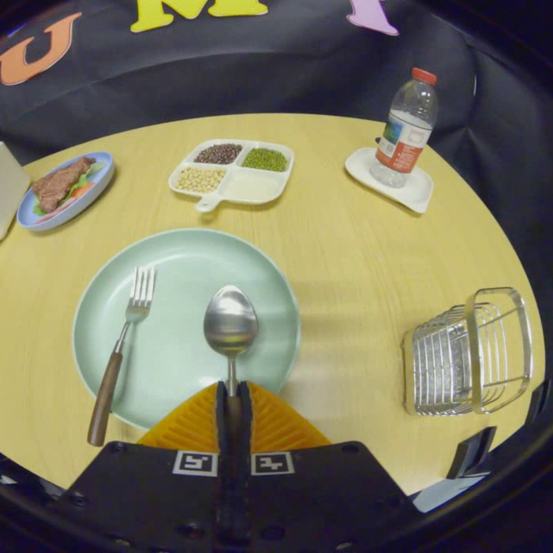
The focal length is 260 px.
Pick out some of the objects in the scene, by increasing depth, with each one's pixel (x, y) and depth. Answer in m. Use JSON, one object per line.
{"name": "light green plate", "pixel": [167, 359], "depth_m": 0.206}
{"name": "fork with brown handle", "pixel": [140, 302], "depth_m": 0.234}
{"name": "small white tray", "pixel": [416, 192], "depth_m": 0.306}
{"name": "cooked meat", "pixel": [50, 189], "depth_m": 0.309}
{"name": "white divided tray", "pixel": [240, 184], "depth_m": 0.314}
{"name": "blue oval plate", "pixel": [99, 179], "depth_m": 0.315}

